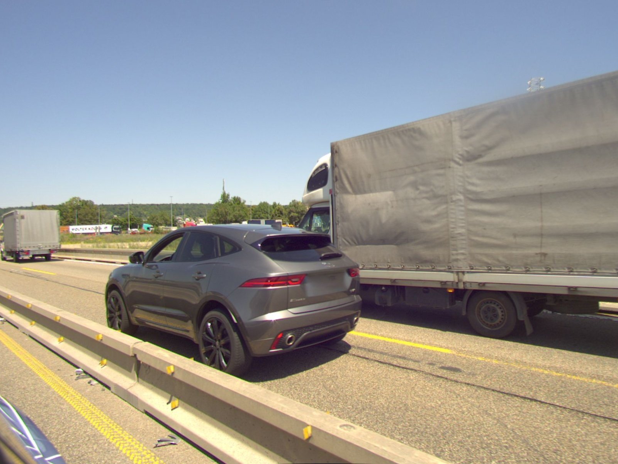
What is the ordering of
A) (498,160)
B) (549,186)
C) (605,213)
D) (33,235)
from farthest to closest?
1. (33,235)
2. (498,160)
3. (549,186)
4. (605,213)

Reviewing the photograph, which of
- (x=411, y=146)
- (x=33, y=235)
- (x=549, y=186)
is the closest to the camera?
(x=549, y=186)

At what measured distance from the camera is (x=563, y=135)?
455cm

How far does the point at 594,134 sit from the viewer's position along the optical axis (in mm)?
4301

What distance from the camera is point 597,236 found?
4.32m

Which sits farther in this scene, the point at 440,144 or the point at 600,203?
the point at 440,144

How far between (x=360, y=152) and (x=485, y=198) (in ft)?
7.92

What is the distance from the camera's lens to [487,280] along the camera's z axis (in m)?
5.16

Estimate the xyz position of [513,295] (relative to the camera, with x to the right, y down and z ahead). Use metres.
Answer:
(2.75, 0.83, 5.04)

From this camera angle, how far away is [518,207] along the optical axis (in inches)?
193

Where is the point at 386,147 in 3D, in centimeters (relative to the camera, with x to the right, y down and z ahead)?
(128, -134, 619)

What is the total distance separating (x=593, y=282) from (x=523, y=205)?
46.0 inches

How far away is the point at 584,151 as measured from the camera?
14.4ft

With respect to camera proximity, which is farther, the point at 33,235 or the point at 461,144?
the point at 33,235

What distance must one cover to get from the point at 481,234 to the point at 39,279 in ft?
53.1

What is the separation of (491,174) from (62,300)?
32.7ft

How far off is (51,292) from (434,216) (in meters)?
10.8

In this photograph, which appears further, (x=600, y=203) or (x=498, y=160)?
(x=498, y=160)

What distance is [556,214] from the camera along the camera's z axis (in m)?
4.59

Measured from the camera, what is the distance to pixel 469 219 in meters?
5.26

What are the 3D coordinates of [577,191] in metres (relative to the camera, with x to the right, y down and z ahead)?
(3.21, -0.47, 4.44)

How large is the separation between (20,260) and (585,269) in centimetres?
3032

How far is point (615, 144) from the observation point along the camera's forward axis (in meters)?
4.18
